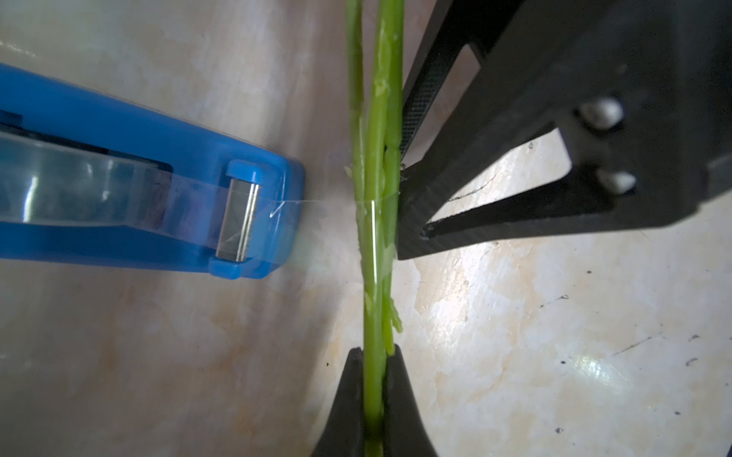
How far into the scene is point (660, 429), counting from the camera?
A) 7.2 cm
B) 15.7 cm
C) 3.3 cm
B)
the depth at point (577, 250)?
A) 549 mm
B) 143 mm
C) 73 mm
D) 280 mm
B)
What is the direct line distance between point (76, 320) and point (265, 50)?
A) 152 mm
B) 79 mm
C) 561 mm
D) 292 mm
A)
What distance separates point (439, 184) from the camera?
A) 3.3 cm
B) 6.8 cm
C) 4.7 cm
B)
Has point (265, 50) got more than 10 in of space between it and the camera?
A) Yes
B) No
B)
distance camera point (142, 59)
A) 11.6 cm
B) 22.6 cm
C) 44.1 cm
A)
